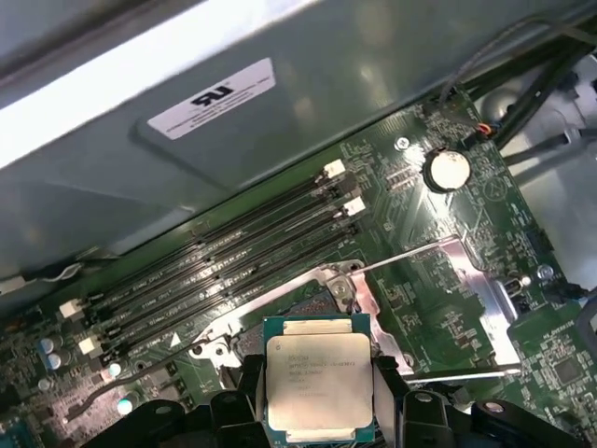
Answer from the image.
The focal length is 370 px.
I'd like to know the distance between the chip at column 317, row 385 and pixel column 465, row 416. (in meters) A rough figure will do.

About 0.06m apart.

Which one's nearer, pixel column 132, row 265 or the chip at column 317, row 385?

It looks like the chip at column 317, row 385 is nearer.

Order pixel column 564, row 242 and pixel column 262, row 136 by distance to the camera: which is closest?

Looks like pixel column 262, row 136.

